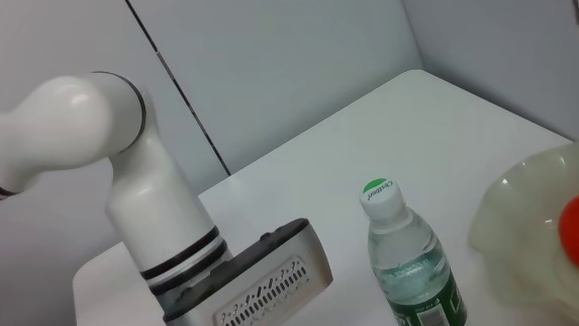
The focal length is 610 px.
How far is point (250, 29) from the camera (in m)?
0.879
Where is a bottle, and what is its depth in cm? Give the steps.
Location: (406, 267)
Opposite edges: (377, 280), (443, 252)
Size in pixels = √((443 - 377)² + (280 - 252)²) = 72 px
Real size ≈ 5.8 cm
Depth = focal length × real size / size in pixels = 610 × 5.8 / 72 = 49.1 cm
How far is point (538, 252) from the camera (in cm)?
58.0
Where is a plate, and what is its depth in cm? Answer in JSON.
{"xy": [515, 237], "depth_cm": 58.8}
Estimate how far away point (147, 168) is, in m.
0.430
